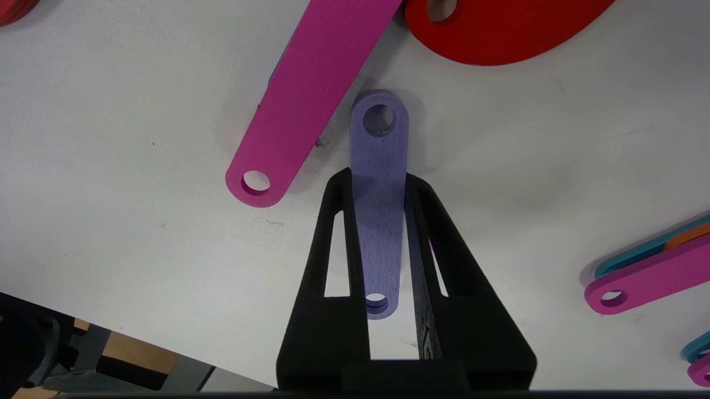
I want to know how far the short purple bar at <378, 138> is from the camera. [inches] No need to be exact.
4
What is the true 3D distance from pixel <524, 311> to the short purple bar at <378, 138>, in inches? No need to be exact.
4
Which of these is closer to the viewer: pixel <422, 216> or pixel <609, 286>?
pixel <422, 216>
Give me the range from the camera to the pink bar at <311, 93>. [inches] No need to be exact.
4
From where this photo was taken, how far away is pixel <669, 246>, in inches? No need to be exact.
5
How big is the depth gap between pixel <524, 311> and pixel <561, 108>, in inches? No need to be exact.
2
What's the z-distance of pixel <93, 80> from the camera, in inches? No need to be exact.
4
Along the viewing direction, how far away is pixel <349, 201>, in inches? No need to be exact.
4
